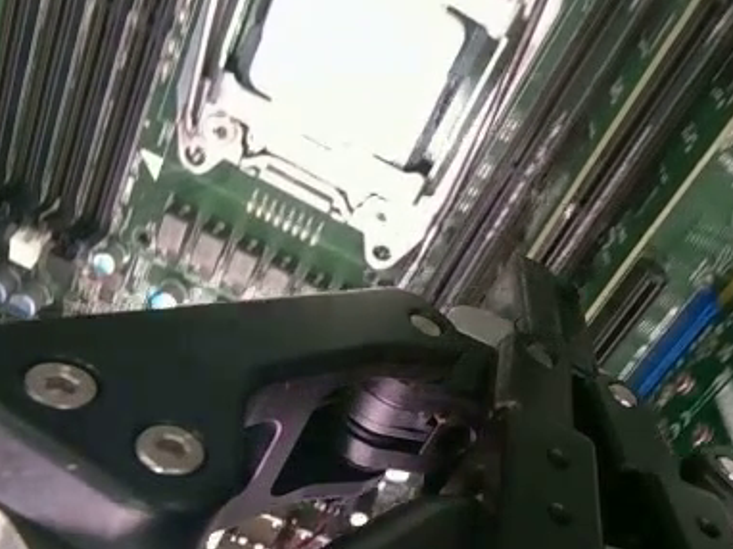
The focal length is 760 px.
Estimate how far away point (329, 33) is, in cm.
17.9
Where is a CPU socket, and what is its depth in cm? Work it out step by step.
Position in the image: (373, 27)
Edges: (203, 15), (511, 95)
Size in pixels = sqrt((511 - 203)**2 + (95 - 15)**2) = 318 px
True size ~ 7.7 cm
Depth = focal length * true size / size in pixels = 760 * 7.7 / 318 = 18.4 cm
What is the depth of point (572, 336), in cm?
14.6
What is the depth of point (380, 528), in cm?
8.1
